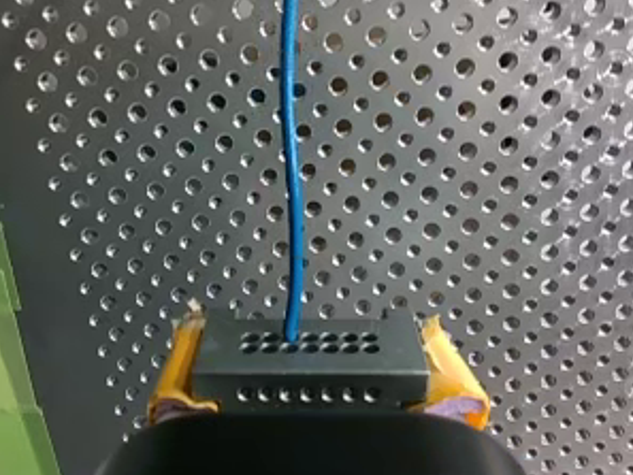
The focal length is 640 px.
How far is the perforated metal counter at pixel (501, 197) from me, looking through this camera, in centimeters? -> It's 33.4 cm away.
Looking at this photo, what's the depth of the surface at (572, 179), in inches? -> Maybe 13.0 in.
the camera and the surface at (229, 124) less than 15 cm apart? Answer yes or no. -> no
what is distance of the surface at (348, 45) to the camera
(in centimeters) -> The surface at (348, 45) sits about 30.8 cm away.
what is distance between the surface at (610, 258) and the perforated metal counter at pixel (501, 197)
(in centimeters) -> Just about 7.1 cm.
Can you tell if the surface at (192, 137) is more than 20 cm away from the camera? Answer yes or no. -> yes
